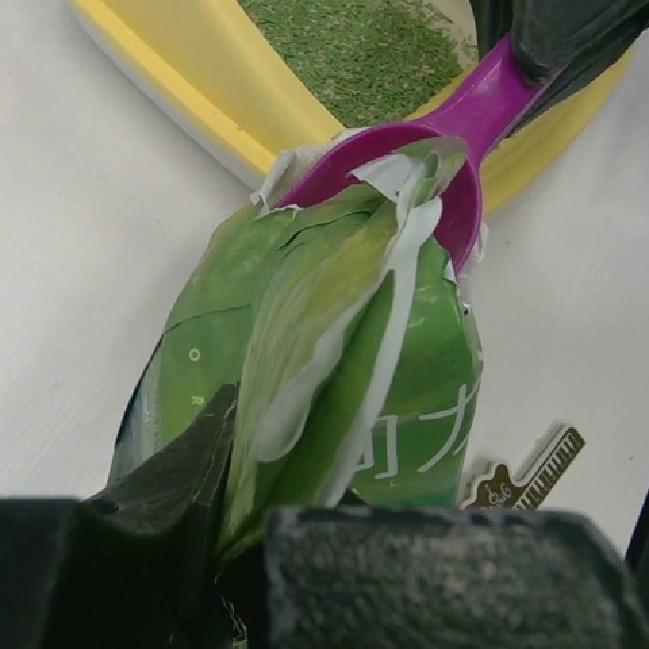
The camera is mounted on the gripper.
Query: Tell me how much farther the gripper must advance to line up with the magenta scoop at pixel (477, 115).
Result: roughly 94 millimeters
Query: After going 400 millimeters forward, am I still short of the litter box at pixel (187, 46)? Return a boolean.
Result: false
Query: Is the pointing axis of your fingers within 40 millimeters of the magenta scoop at pixel (477, 115)? Return a boolean.
Result: false
Query: Is the litter box at pixel (187, 46) to your left, gripper-wise? Return a boolean.
Result: true
